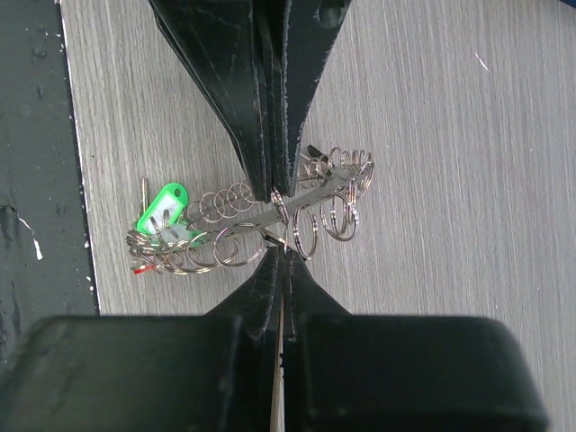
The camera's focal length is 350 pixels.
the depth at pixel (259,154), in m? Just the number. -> 0.115
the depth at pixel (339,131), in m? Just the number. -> 0.305
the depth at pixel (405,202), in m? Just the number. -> 0.329
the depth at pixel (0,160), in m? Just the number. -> 0.226
